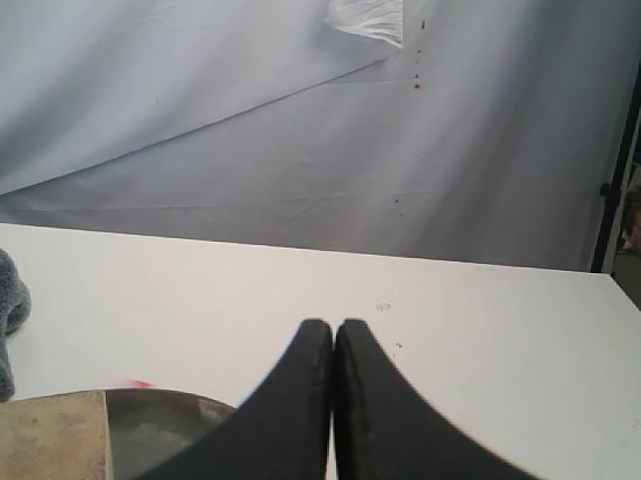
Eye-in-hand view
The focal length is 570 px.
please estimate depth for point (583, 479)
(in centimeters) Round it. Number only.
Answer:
40
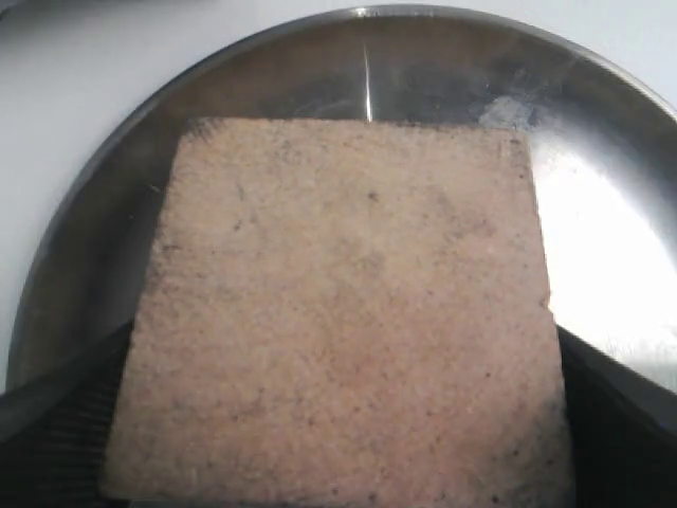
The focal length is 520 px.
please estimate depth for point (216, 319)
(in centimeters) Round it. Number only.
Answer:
10
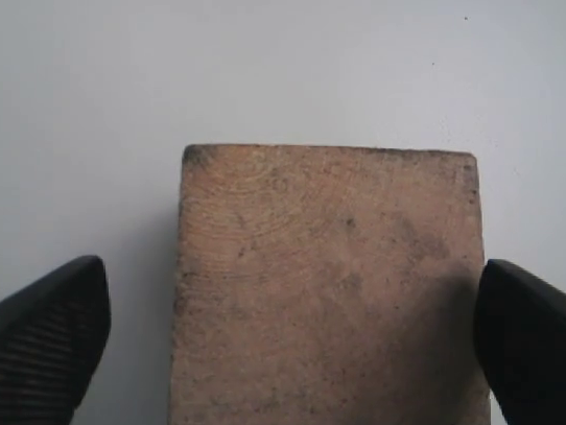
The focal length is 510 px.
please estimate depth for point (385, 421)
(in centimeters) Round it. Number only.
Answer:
13
